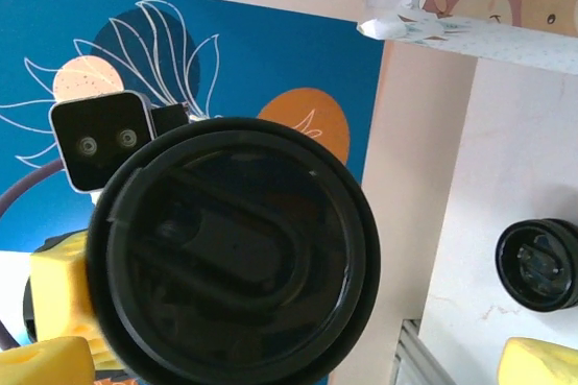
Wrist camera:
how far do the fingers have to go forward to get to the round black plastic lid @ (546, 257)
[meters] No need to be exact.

0.27 m

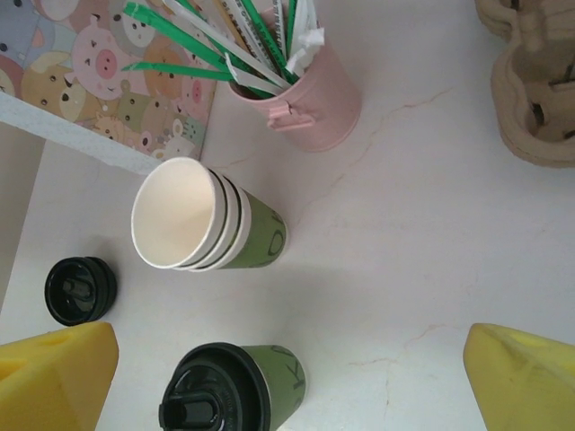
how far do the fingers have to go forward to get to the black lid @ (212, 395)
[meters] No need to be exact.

0.09 m

